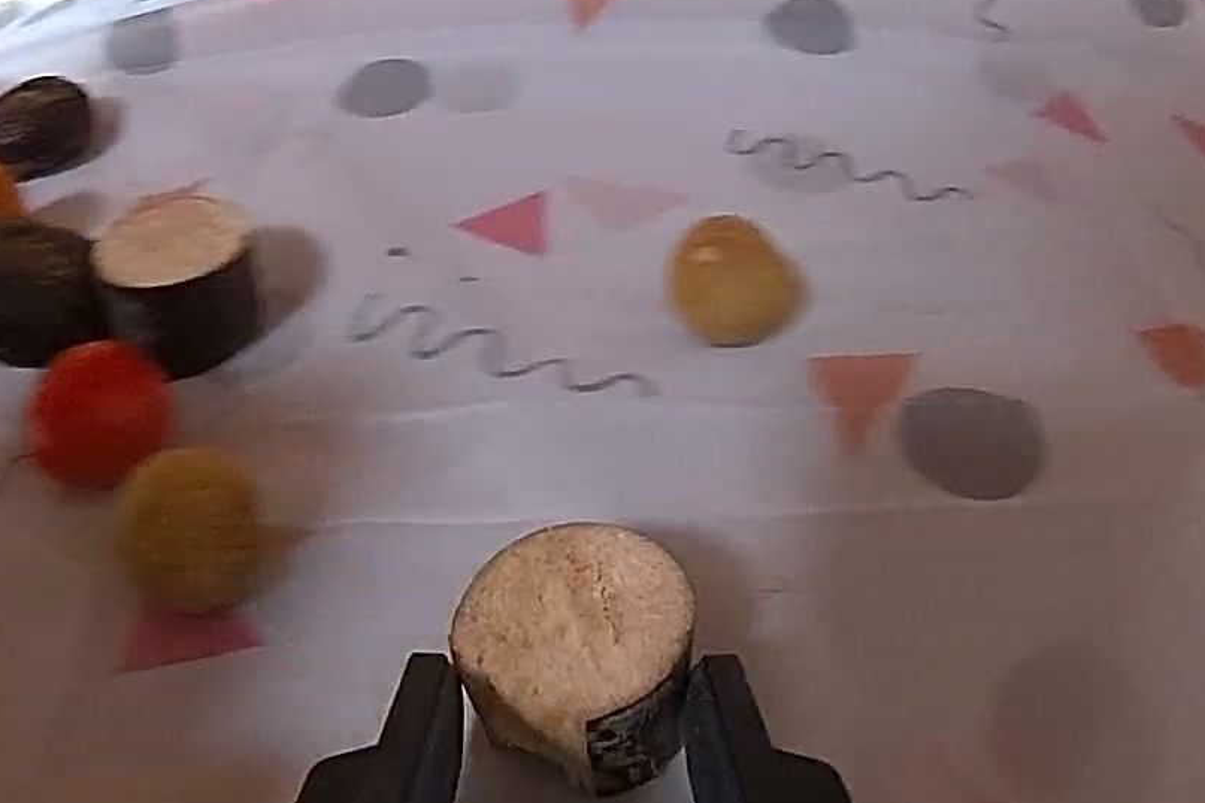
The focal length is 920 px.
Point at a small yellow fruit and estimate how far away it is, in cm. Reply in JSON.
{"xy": [735, 282], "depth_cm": 18.1}
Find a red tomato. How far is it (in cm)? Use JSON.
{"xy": [100, 417], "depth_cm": 15.9}
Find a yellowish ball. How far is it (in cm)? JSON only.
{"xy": [190, 529], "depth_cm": 14.1}
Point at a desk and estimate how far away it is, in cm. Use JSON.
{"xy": [1116, 230], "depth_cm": 21.7}
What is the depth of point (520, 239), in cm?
21.8
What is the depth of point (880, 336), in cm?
19.1
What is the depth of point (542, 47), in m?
0.281
